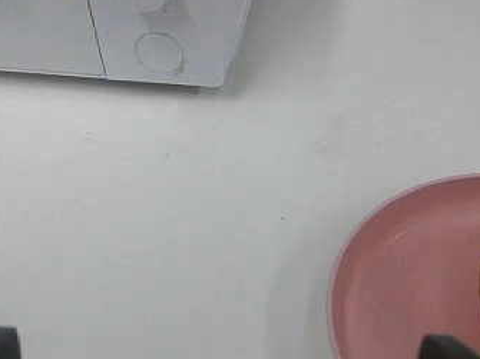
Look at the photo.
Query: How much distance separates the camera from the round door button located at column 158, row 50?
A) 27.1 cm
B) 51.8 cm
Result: B) 51.8 cm
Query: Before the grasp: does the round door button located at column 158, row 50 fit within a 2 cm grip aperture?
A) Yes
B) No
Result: B) No
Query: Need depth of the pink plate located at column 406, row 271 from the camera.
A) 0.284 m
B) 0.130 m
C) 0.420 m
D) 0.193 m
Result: C) 0.420 m
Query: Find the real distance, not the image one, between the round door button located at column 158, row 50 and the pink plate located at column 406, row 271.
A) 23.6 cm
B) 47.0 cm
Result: A) 23.6 cm
